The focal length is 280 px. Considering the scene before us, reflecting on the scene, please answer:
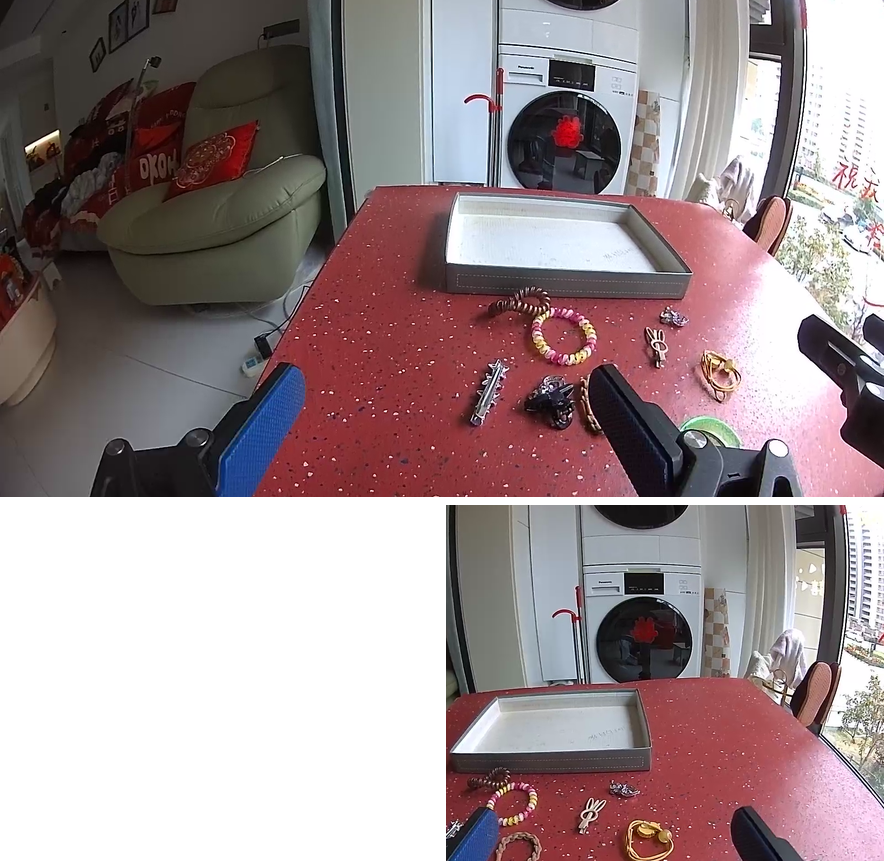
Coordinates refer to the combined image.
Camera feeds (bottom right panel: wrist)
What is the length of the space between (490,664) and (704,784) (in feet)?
3.589

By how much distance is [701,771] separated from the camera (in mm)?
362

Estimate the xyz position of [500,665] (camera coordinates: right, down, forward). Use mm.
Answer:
(-706, -99, 1049)

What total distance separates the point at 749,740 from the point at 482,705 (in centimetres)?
56.9

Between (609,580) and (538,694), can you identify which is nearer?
(538,694)

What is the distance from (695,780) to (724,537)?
1.546 meters

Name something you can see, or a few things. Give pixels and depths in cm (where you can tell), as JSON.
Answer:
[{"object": "yellow cord tie", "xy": [648, 842]}, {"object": "rabbit clip", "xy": [591, 813], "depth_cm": 27.0}, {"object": "pink-yellow bracelet", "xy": [516, 801]}, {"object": "empty grey tray", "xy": [549, 762], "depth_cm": 32.5}, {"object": "braided brown band", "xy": [517, 854]}]

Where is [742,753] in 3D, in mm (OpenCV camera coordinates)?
(122, 104, 408)

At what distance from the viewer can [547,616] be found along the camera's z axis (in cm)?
131.7

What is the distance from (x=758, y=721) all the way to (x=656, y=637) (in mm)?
991

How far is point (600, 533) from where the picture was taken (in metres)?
1.204

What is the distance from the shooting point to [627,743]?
41.1 centimetres

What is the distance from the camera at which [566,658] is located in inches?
55.79

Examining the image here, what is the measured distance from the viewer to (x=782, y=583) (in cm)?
111.7

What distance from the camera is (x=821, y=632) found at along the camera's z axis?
43.79 inches

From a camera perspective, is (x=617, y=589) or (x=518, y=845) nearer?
(x=518, y=845)

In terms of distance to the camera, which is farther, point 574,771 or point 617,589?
point 617,589

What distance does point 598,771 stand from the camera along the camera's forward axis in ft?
1.125
